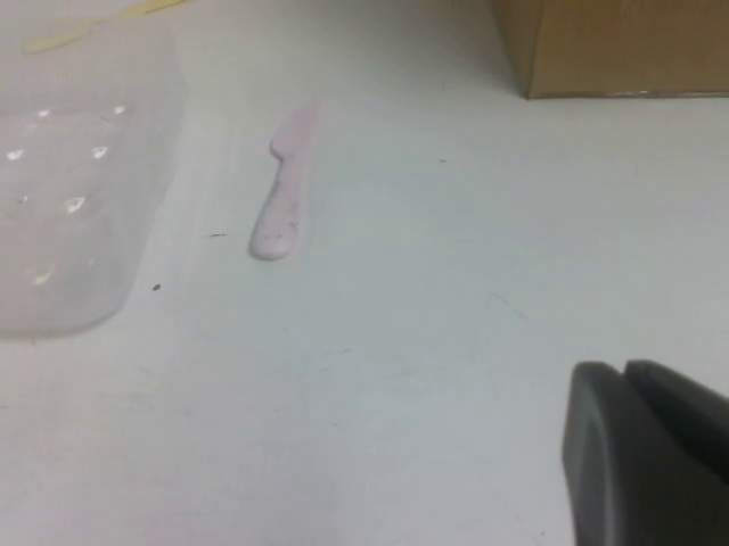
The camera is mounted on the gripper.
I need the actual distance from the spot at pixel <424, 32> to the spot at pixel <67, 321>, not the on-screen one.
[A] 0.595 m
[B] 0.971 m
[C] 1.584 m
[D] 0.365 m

D

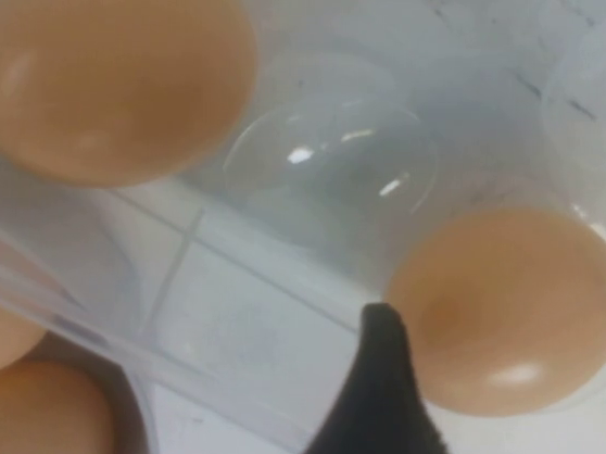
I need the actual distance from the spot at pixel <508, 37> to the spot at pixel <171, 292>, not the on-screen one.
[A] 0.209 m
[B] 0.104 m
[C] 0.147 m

B

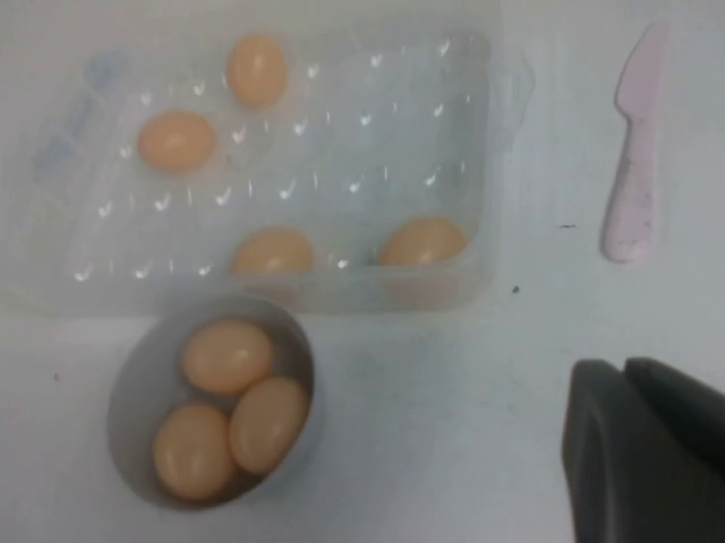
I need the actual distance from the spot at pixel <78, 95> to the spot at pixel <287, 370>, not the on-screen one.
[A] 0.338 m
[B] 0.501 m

A

